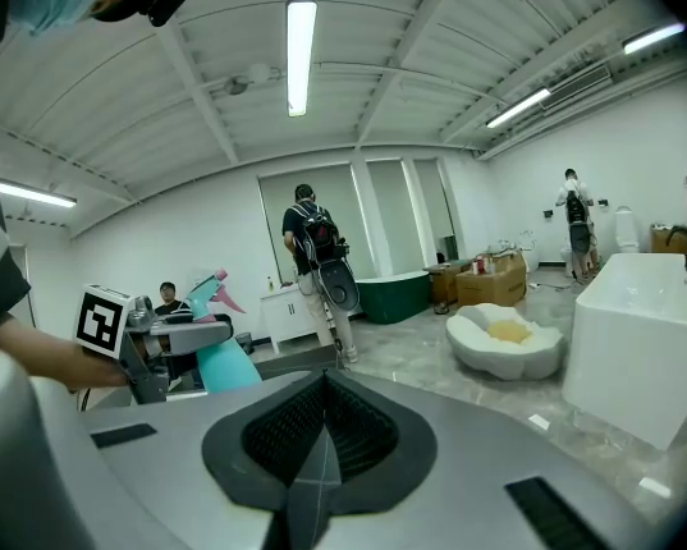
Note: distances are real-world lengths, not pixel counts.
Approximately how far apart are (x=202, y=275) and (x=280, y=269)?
1.142 metres

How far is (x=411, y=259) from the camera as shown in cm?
327.7

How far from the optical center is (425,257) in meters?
3.304

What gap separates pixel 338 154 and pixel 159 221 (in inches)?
121.30

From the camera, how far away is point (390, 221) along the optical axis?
3168mm

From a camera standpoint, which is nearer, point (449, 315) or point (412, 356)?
point (412, 356)

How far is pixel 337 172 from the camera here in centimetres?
298.8

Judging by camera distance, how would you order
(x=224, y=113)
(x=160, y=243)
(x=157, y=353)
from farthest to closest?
(x=160, y=243) → (x=224, y=113) → (x=157, y=353)

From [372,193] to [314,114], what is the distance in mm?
1479

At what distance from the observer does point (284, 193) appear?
278.6 cm

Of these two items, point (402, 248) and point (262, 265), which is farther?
point (402, 248)

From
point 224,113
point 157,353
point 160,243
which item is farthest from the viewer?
point 160,243

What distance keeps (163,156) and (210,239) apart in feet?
4.517

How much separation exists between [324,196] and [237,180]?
4.530ft

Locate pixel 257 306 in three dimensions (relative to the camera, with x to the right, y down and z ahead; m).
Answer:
(-1.237, 0.459, 2.612)

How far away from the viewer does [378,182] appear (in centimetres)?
310.6

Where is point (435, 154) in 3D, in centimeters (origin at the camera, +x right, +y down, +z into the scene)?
(184.9, -235.7, 330.0)

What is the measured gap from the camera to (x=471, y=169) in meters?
3.464

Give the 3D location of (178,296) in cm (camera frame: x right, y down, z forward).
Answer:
(-244.4, 31.9, 228.1)

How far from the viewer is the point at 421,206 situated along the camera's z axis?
10.583 feet

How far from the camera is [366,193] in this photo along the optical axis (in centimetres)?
299.3

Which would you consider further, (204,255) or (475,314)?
(204,255)

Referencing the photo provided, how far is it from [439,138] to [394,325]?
345.0 centimetres
